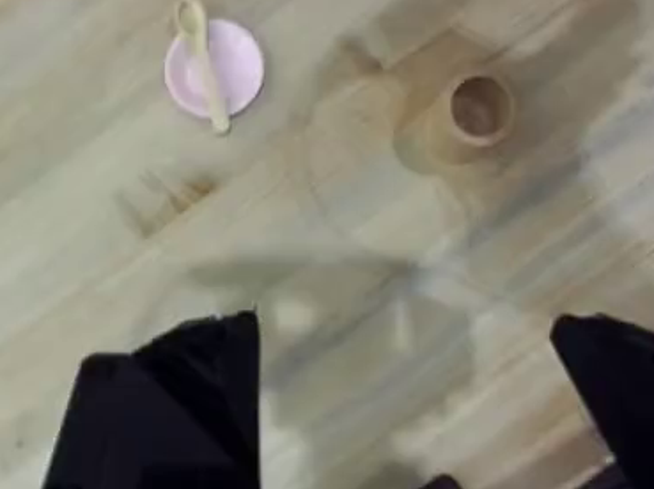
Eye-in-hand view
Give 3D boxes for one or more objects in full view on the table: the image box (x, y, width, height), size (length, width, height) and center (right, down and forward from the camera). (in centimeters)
1. wooden cup: [425, 71, 91, 92]; [6.7, 5.5, 6.0]; [10.4, -9.3, 51.1] cm

